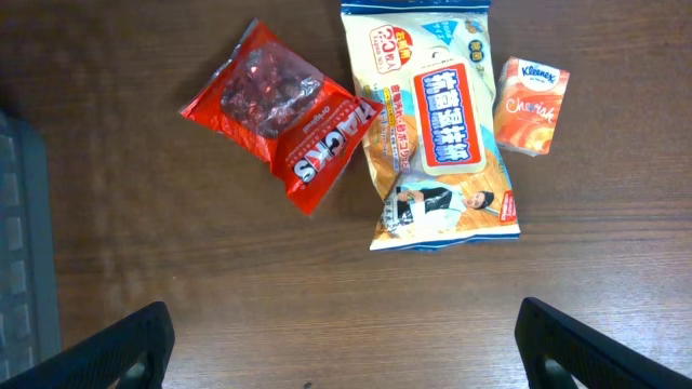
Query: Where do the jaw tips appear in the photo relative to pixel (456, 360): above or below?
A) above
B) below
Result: A)
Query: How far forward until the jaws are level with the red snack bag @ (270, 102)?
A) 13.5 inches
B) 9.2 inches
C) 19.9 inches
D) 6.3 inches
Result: B)
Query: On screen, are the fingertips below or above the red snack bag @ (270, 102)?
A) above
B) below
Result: B)
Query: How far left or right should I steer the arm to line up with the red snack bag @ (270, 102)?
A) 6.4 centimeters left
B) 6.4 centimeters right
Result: A)
